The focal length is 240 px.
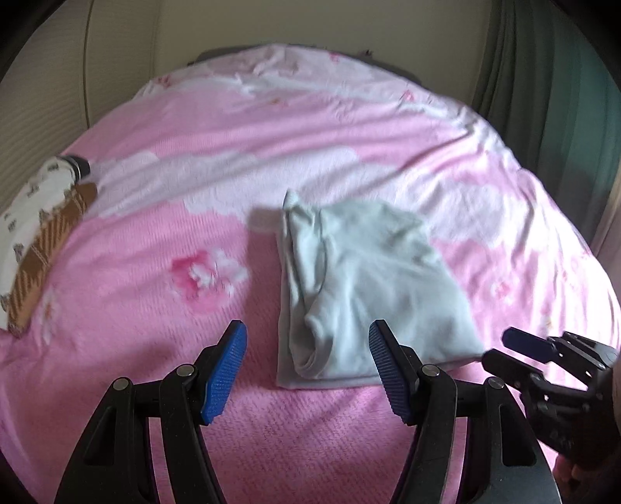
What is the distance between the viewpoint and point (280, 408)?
0.127 meters

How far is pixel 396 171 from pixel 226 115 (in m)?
0.327

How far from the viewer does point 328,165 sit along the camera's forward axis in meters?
0.282

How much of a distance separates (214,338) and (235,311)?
0.026m

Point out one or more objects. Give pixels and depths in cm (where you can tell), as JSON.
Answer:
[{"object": "pale mint garment", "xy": [360, 287], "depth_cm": 18.2}, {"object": "green curtain", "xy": [543, 97]}, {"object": "pink bedspread", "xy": [155, 348], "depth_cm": 13.6}]

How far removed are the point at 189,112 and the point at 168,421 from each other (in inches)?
20.08

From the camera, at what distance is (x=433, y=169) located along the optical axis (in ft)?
1.061

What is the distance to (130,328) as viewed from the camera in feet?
0.460

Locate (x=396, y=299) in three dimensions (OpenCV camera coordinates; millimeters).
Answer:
(69, 27, 175)

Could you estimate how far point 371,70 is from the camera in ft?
1.730

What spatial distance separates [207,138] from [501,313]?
0.475m

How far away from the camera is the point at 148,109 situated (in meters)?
0.370

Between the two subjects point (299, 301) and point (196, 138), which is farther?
point (196, 138)

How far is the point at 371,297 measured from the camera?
176mm

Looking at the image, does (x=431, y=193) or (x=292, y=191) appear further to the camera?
(x=431, y=193)

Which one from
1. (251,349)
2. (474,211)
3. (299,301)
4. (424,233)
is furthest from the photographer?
(474,211)

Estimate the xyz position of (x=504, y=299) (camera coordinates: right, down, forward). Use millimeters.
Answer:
(245, 44, 219)

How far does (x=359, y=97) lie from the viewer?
437 millimetres
